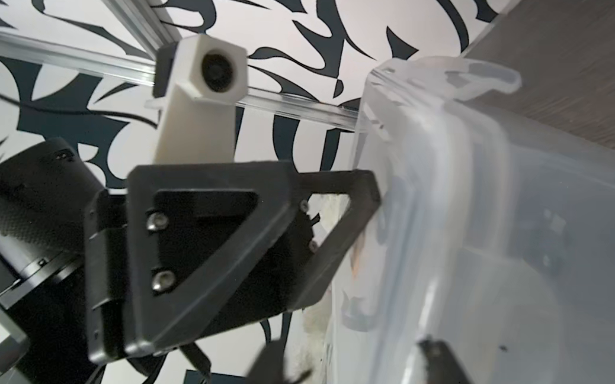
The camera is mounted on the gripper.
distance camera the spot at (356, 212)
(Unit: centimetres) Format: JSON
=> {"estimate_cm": 16.8}
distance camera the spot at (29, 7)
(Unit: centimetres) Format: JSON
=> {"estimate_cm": 63.1}
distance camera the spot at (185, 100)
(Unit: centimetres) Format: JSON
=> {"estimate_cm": 20.6}
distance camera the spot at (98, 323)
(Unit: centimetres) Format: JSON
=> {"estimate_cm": 16.9}
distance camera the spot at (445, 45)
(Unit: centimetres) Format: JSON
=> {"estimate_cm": 45.6}
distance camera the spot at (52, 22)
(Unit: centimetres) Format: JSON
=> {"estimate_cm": 67.4}
